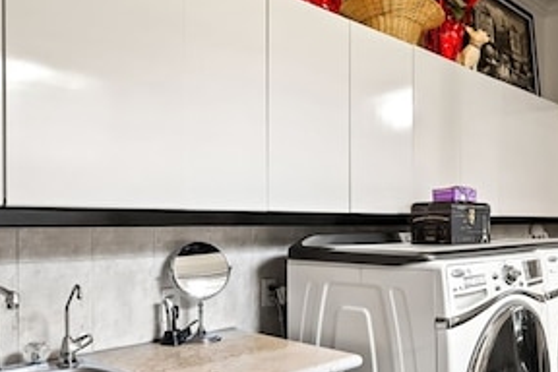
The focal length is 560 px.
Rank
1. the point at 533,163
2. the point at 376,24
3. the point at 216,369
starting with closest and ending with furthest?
1. the point at 216,369
2. the point at 376,24
3. the point at 533,163

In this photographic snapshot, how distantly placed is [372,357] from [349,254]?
338 millimetres

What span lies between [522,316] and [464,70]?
1.26m

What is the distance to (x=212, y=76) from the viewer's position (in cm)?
174

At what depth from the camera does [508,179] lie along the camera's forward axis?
9.21 ft

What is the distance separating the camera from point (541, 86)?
12.6 ft

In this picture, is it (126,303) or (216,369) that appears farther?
(126,303)

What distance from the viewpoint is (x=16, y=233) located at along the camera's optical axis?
5.61 feet

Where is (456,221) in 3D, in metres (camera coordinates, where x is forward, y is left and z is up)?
(2.04, -0.68, -0.14)

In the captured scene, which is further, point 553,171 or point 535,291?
point 553,171

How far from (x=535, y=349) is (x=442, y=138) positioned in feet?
3.36

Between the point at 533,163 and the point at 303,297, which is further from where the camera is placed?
the point at 533,163

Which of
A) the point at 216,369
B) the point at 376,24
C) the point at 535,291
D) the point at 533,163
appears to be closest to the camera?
the point at 216,369

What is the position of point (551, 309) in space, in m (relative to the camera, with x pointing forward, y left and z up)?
(1.92, -1.02, -0.46)

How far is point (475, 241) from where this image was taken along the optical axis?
6.94 feet

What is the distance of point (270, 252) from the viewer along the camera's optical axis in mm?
2259

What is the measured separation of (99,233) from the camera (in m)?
1.85

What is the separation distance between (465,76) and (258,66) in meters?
1.20

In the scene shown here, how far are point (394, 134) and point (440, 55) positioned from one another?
0.59 m

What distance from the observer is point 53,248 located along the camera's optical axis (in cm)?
176

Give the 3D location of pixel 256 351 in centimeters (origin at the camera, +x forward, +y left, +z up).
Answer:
(172, 6, -51)

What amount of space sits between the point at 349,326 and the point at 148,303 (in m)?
0.67

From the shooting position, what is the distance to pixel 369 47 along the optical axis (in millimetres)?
2155
